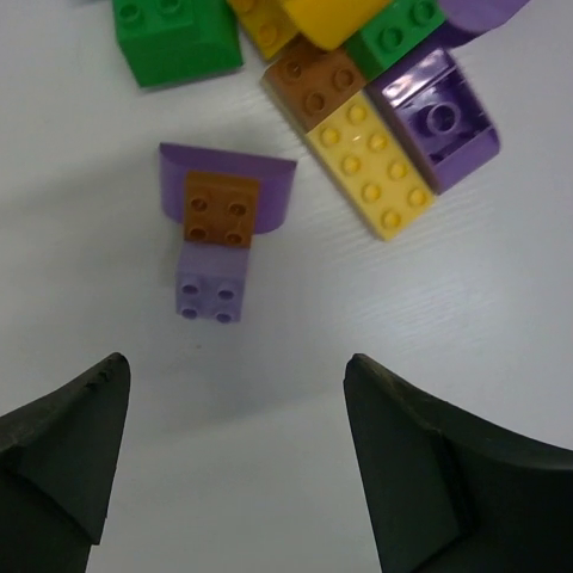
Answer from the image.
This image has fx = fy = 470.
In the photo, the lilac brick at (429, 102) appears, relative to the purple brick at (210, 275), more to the right.
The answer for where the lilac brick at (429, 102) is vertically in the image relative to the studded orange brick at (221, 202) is up.
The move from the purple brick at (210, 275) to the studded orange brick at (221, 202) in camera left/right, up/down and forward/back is 0.5 cm right, 3.1 cm up and 0.3 cm back.
